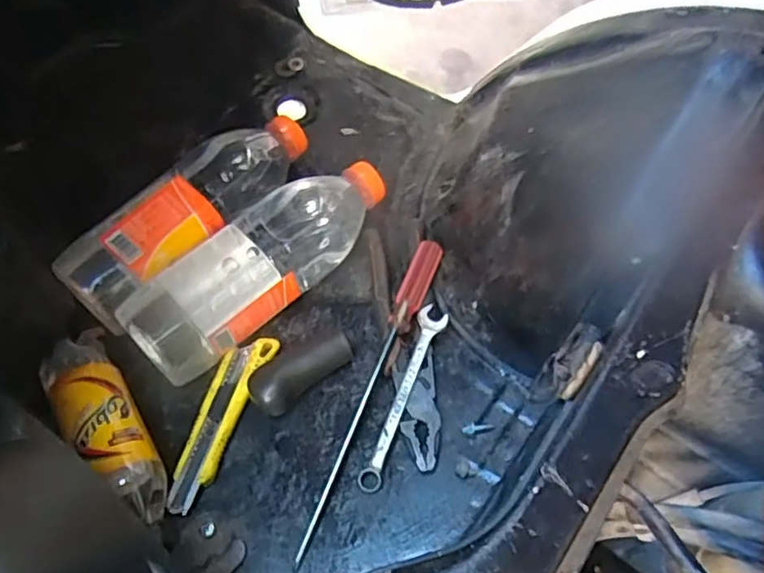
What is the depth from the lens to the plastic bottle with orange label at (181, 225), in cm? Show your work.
Opposite edges: (81, 304), (286, 116)
Physical span parallel to the image plane ≈ 25.2 cm
Apparent span = sqrt((286 - 81)^2 + (304 - 116)^2) = 278 px
Focal length ≈ 650 px
Depth = focal length * physical span / apparent span = 650 * 25.2 / 278 = 58.9 cm
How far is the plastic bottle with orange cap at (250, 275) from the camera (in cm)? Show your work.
Opposite edges: (142, 351), (379, 173)
Physical span parallel to the image plane ≈ 26.1 cm
Apparent span = sqrt((379 - 142)^2 + (351 - 173)^2) = 296 px
Depth = focal length * physical span / apparent span = 650 * 26.1 / 296 = 57.3 cm
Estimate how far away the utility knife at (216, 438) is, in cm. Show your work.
Opposite edges: (262, 337), (172, 515)
Physical span parallel to the image plane ≈ 16.2 cm
Apparent span = sqrt((262 - 172)^2 + (515 - 337)^2) = 199 px
Depth = focal length * physical span / apparent span = 650 * 16.2 / 199 = 52.9 cm
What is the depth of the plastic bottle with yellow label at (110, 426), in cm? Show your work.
Opposite edges: (61, 340), (148, 524)
Physical span parallel to the image plane ≈ 15.9 cm
Apparent span = sqrt((148 - 61)^2 + (524 - 340)^2) = 204 px
Depth = focal length * physical span / apparent span = 650 * 15.9 / 204 = 50.7 cm
